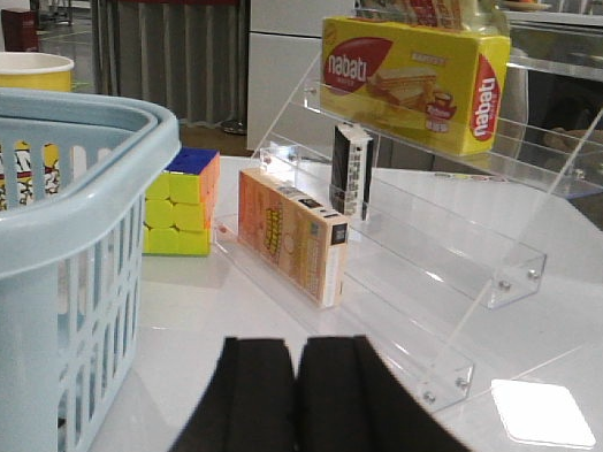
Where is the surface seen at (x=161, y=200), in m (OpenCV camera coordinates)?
(-0.136, -0.025, 0.548)

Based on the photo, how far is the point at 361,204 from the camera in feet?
1.621

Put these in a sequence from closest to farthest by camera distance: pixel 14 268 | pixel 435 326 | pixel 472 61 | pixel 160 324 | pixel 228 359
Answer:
pixel 228 359 < pixel 14 268 < pixel 472 61 < pixel 160 324 < pixel 435 326

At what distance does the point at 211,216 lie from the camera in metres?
0.591

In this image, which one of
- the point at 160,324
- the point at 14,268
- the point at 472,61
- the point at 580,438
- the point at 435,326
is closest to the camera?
the point at 14,268

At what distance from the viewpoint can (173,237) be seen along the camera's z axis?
1.854 feet

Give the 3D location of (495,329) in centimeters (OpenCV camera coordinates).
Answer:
(16.7, 9.0, 49.8)

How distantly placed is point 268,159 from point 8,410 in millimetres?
407

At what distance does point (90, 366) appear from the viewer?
302 millimetres

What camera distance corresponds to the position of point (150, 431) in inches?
13.93

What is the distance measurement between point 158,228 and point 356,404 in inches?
19.42

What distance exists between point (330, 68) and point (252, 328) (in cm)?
27.1

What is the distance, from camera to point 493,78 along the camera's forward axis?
43.9 centimetres

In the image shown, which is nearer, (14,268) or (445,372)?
(14,268)

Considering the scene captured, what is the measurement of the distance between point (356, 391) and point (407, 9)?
1.624 ft

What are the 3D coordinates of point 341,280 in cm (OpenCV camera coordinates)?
(3.4, 4.7, 49.3)

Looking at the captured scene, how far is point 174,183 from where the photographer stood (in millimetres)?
539

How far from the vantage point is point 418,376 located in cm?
42.8

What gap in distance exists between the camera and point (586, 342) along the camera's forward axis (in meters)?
0.491

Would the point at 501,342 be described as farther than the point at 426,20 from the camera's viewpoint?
No

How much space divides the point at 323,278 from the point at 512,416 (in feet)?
0.572

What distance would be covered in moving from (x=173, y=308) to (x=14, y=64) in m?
0.311

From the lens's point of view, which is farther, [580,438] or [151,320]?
[151,320]
